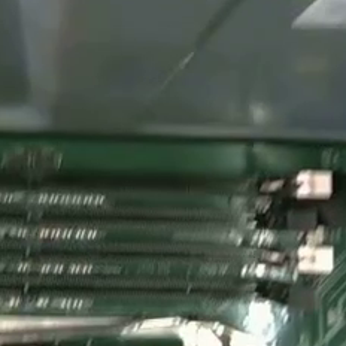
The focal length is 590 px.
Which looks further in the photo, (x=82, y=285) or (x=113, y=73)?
(x=82, y=285)

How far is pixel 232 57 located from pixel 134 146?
7.9 centimetres

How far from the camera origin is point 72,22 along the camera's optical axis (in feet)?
0.290

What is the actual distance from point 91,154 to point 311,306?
0.074 meters

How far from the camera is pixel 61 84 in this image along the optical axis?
0.126m

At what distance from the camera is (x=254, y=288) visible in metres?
0.182

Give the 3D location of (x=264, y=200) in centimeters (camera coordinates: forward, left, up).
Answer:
(18.4, -2.6, -0.8)

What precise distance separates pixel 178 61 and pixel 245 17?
0.025 metres

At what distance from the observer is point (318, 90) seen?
13.0cm

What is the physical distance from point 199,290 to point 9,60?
97mm

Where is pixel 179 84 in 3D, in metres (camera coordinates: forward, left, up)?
(0.125, -0.001, 0.019)

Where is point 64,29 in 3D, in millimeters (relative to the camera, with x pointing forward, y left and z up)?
(91, 17, 23)

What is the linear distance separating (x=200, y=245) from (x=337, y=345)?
5.1cm

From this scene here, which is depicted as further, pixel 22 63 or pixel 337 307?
pixel 337 307

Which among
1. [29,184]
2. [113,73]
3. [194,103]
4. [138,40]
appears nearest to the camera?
[138,40]

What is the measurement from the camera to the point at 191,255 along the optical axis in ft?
0.588

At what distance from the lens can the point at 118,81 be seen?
12.2cm

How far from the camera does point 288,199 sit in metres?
0.175

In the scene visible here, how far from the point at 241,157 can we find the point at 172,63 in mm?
82

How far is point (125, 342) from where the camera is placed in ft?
0.565

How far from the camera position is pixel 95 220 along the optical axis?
175mm

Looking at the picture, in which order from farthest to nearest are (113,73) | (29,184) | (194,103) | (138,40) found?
1. (29,184)
2. (194,103)
3. (113,73)
4. (138,40)

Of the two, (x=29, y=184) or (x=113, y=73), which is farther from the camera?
(x=29, y=184)
